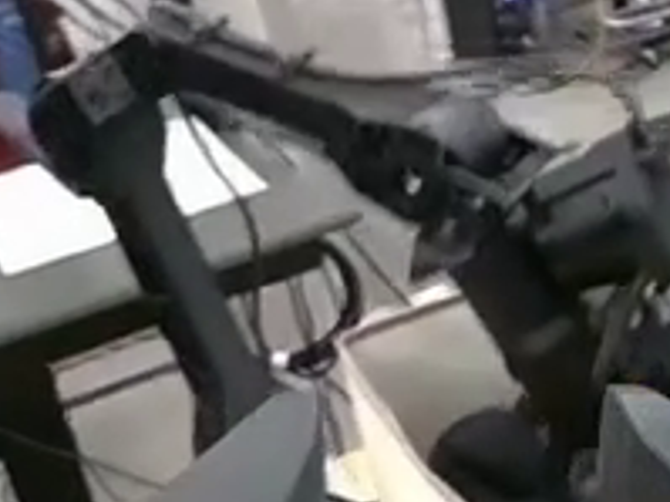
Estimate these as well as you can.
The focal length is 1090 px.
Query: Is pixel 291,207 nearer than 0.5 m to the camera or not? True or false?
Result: False
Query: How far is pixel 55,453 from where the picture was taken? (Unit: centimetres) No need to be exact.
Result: Somewhere near 112 cm.
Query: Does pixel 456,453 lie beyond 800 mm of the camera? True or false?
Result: False
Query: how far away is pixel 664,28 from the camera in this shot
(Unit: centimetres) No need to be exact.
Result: 507 cm from the camera.
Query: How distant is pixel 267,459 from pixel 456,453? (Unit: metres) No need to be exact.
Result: Just about 0.49 m.
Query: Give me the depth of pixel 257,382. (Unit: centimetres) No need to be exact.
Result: Around 75 cm.
